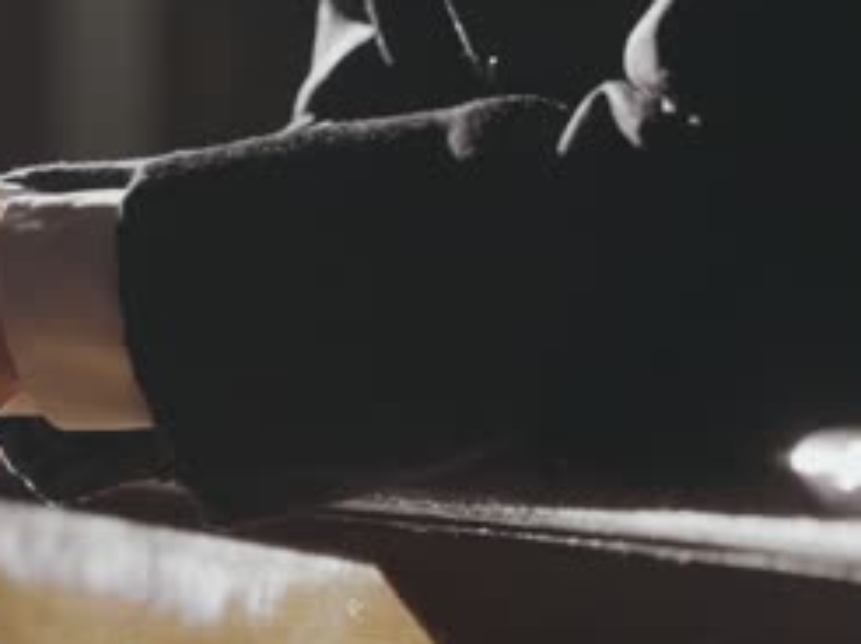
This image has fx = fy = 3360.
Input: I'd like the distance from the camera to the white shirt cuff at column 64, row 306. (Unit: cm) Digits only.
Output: 96.0
